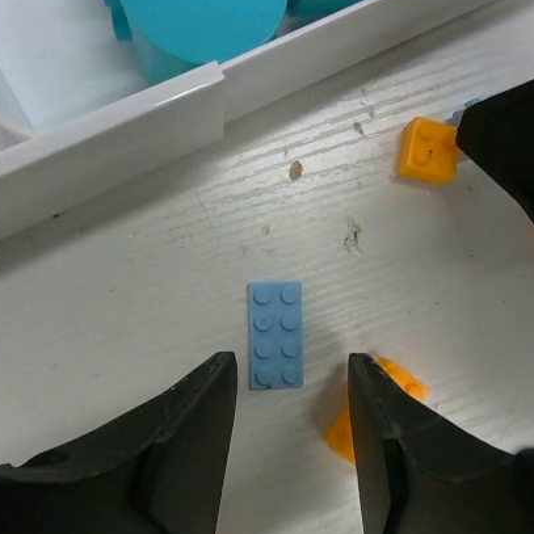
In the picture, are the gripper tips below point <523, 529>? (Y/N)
N.

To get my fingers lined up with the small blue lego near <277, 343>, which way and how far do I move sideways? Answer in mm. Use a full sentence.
I need to move sideways to line up with the small blue lego near <277, 343>, and the move is 7 millimeters left.

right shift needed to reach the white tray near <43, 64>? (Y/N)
N

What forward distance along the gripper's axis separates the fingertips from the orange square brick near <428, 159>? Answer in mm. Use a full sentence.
Counting only the direction the gripper points, the orange square brick near <428, 159> is ahead of the jaw tips by 49 millimeters.

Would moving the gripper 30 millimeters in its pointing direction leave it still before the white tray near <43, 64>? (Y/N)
Y

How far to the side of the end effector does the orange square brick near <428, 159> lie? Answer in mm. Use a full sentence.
To be in line with the orange square brick near <428, 159>, the fingertips should slide 39 millimeters right.

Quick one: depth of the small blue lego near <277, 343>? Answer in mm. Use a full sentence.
The distance between the lens and the small blue lego near <277, 343> is 155 millimeters.

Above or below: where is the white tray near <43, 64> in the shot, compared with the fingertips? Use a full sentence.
In the shot, the white tray near <43, 64> is above the fingertips.

